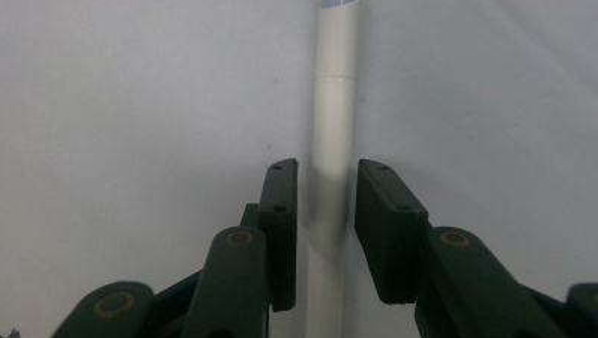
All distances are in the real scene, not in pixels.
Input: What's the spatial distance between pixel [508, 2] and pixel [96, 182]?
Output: Approx. 152mm.
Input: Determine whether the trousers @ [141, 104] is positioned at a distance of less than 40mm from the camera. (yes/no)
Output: Trousers not found.
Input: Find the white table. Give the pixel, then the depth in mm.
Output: [125, 83], 109mm
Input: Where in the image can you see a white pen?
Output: [334, 120]
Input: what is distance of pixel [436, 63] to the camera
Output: Approx. 109mm.
